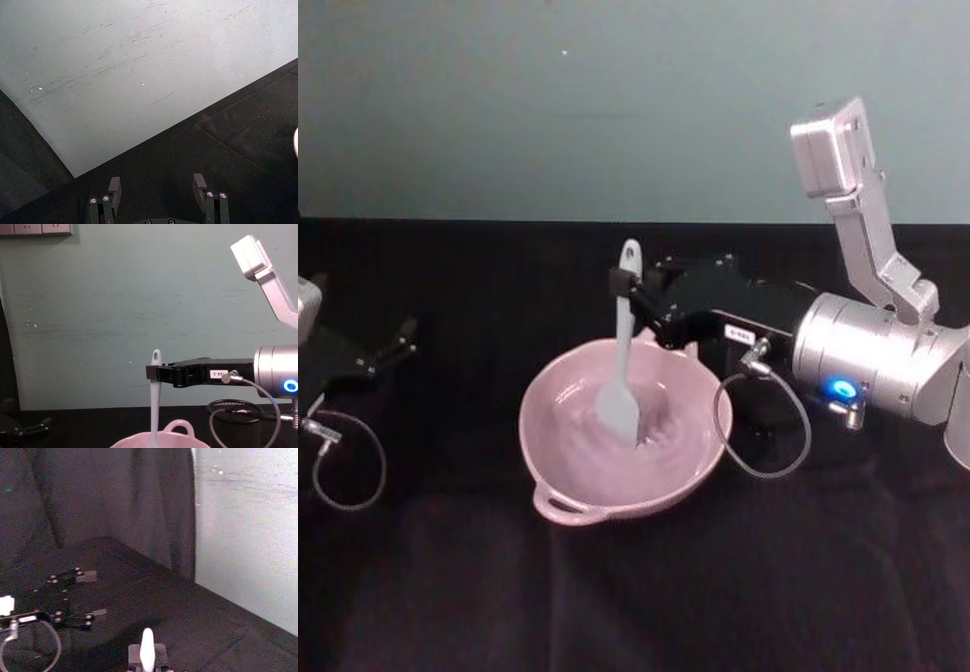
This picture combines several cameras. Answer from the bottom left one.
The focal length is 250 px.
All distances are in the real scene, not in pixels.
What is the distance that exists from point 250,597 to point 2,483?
837 millimetres

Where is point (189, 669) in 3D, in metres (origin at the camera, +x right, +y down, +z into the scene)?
(0.061, 0.169, 0.382)

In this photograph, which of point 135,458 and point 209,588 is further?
point 209,588

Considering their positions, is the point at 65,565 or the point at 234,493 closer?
the point at 65,565

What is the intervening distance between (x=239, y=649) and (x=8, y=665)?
1.252 ft

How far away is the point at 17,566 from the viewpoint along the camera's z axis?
0.72m

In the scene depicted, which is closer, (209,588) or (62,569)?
(62,569)

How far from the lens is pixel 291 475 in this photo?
2.033ft

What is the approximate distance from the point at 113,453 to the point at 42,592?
546 millimetres

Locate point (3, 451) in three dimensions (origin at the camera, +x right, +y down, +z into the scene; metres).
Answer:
(-0.381, -0.285, 0.610)

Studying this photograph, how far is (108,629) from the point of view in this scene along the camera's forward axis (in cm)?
46.7

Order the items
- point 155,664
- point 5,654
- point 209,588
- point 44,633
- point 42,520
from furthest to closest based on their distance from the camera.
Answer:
point 209,588 > point 42,520 > point 44,633 > point 5,654 > point 155,664

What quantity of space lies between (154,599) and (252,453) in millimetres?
473

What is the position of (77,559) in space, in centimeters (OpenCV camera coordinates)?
(-21.7, -0.2, 72.9)

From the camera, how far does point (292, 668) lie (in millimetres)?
369

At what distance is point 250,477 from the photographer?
2.296 feet

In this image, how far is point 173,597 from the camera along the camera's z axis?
53.3 centimetres

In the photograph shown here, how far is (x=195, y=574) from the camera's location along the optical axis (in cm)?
101.2

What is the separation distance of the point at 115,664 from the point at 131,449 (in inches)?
24.97

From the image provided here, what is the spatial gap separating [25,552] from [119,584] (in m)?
0.37

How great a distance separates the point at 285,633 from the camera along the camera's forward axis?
42.3 cm

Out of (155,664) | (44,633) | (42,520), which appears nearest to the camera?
(155,664)

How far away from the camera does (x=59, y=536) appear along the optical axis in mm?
799
